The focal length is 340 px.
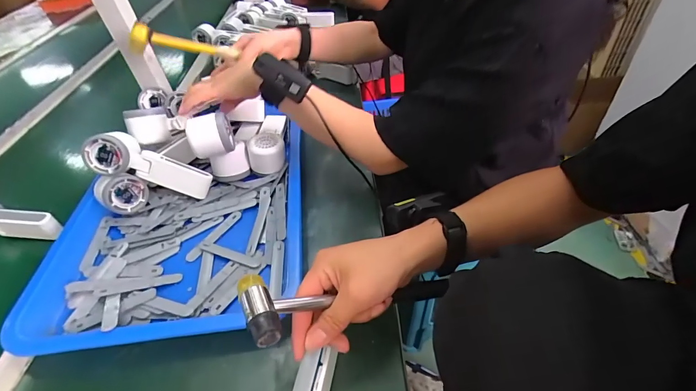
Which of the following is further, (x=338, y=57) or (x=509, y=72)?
(x=338, y=57)

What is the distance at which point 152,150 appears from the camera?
54.4 centimetres

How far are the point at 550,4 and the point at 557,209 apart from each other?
0.224 m

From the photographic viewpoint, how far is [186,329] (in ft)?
1.152

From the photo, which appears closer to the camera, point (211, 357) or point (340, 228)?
point (211, 357)

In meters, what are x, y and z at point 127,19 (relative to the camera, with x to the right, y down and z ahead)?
(-0.402, -0.322, 0.623)

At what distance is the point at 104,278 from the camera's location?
42.8cm

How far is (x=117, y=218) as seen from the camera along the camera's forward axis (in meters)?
0.513

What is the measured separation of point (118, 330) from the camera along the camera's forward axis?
0.356 metres

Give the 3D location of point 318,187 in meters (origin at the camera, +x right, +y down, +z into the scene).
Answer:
(-0.048, -0.014, 0.560)

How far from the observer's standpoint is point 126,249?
46.1cm

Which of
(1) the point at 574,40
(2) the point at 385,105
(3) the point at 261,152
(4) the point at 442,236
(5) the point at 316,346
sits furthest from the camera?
(2) the point at 385,105

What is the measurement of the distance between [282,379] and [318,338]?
8.7 centimetres

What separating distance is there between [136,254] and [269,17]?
36.18 inches

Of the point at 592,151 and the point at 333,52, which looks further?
the point at 333,52

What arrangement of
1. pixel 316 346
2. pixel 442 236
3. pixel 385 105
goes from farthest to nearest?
pixel 385 105, pixel 442 236, pixel 316 346

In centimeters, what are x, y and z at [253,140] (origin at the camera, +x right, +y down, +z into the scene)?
(-15.3, -9.0, 55.2)

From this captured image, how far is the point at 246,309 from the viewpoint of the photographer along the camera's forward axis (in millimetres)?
269

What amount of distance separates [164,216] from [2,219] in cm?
23.9

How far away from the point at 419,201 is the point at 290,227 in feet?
0.612

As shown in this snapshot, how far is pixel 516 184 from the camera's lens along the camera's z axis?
39.9 cm

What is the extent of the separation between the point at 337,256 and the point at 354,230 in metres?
0.165

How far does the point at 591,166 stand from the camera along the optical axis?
1.184ft
